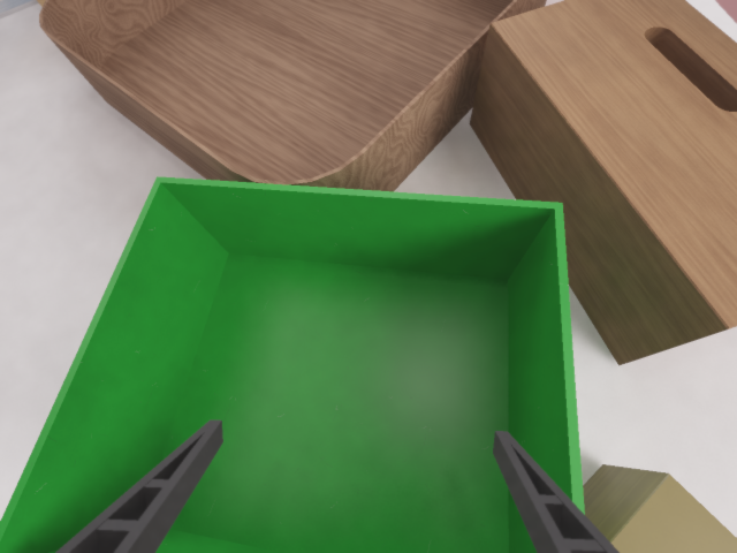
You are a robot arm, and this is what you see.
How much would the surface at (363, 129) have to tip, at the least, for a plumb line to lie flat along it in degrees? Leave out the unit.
90
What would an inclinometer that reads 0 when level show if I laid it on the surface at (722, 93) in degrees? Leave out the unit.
90
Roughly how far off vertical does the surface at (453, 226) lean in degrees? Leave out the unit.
0
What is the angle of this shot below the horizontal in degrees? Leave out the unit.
66
